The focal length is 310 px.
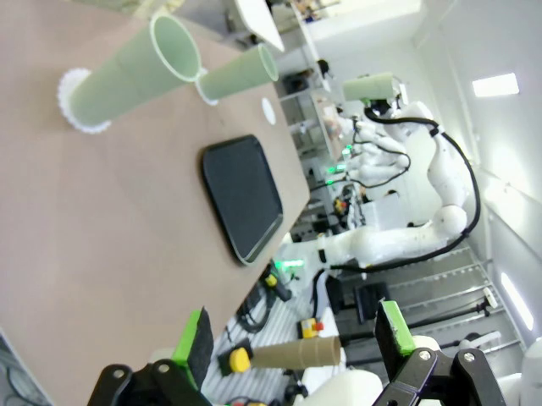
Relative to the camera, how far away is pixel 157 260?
41.9 centimetres

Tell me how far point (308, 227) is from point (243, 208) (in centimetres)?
238.3

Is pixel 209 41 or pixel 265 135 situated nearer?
pixel 209 41

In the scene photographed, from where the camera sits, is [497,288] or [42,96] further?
[497,288]

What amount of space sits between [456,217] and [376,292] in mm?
3010

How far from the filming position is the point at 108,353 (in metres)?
0.30

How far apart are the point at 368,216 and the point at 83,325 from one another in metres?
2.61

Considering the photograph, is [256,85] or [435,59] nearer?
[256,85]

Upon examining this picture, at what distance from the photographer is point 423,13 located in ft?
10.48

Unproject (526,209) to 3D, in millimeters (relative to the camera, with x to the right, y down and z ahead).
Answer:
(2906, 12, 2665)

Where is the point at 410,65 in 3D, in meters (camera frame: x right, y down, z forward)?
(2.302, -2.365, 4.392)

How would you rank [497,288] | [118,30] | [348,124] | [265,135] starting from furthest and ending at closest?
[497,288]
[348,124]
[265,135]
[118,30]

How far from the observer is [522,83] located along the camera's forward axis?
6.796 feet

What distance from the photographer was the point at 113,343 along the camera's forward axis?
30.8 centimetres

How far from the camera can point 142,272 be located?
387 millimetres

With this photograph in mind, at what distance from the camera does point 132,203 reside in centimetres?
39.9

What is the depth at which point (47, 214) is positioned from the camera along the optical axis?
0.890 feet

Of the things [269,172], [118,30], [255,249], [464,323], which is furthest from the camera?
[464,323]

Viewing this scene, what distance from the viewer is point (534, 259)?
8.648 feet

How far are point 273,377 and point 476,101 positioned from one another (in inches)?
154.94

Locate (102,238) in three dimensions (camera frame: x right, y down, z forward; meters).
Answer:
(-0.205, 0.037, 0.338)

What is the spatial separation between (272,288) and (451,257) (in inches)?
178.37

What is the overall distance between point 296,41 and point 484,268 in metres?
4.43
